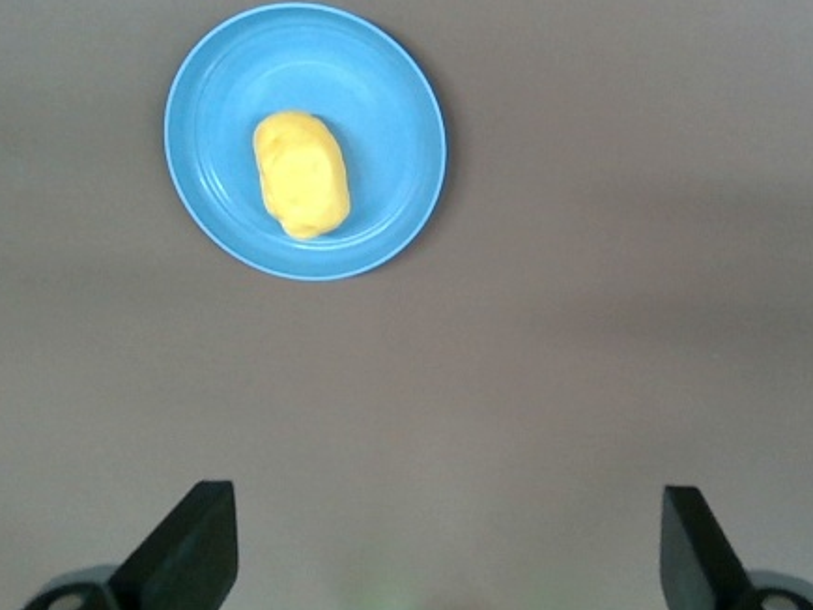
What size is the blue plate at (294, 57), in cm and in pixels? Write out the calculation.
True size ≈ 19.8 cm
Edge pixels: (165, 142), (445, 142)
Size in the image = 445 - 165 = 280 px
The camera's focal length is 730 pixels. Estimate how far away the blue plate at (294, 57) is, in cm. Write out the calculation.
Depth = focal length × true size / size in the image = 730 × 19.8 / 280 = 51.6 cm
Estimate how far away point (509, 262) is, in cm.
56.4
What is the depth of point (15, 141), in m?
0.526
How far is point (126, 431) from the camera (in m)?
0.600
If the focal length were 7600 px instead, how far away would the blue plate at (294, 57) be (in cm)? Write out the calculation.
Depth = focal length × true size / size in the image = 7600 × 19.8 / 280 = 537.4 cm
